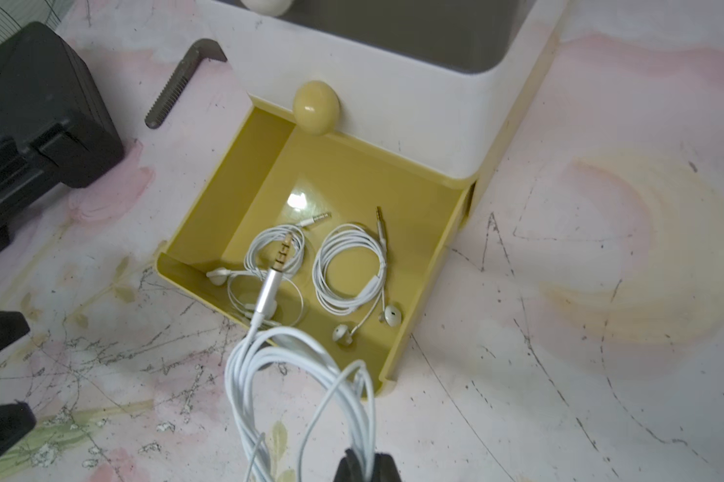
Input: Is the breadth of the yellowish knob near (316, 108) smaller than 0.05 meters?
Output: Yes.
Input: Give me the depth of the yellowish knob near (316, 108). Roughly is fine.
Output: 19 centimeters.
